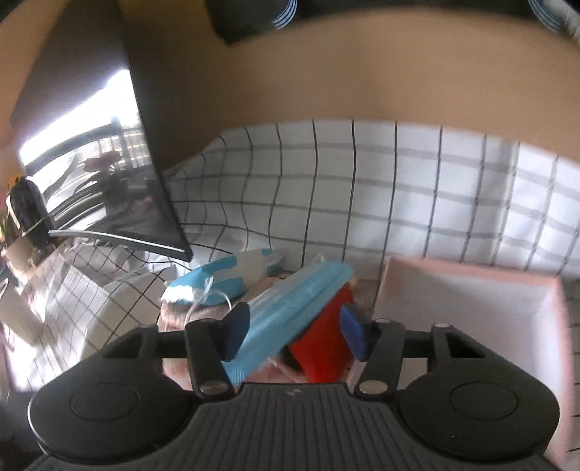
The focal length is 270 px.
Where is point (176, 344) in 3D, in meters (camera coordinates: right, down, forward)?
(-0.039, 0.034, 0.081)

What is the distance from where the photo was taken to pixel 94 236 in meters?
0.42

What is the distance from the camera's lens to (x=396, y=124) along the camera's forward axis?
0.24 metres

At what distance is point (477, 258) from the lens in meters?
0.24

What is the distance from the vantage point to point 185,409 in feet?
0.15

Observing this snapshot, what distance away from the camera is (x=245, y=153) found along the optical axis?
339 mm

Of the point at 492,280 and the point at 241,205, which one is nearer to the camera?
the point at 492,280

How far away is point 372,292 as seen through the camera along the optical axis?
0.30 metres

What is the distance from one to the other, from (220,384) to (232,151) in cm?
33.7

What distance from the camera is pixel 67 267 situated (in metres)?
0.45

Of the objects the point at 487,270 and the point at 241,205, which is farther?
the point at 241,205

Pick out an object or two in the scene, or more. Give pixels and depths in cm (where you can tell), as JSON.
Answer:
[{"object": "open pink box", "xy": [471, 308], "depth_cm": 23.5}, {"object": "red packet", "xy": [326, 344], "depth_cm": 20.3}, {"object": "dark monitor", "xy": [136, 202], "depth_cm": 27.5}, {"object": "blue face mask", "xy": [290, 308]}]

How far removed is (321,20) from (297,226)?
0.23m

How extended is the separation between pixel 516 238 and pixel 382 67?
22.3 centimetres

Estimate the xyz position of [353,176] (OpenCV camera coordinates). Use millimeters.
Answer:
(64, -73, 286)

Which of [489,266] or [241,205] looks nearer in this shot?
[489,266]

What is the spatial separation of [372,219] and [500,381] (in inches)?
9.84

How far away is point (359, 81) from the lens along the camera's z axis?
22.9 cm
